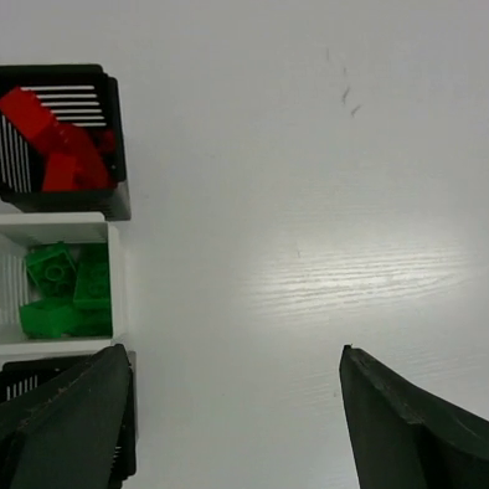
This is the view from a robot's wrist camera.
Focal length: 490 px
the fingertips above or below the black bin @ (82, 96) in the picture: below
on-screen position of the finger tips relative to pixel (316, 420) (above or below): above
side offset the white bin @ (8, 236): left 6.2 in
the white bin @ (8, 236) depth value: 12.8 in
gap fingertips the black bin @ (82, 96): 10.4 in
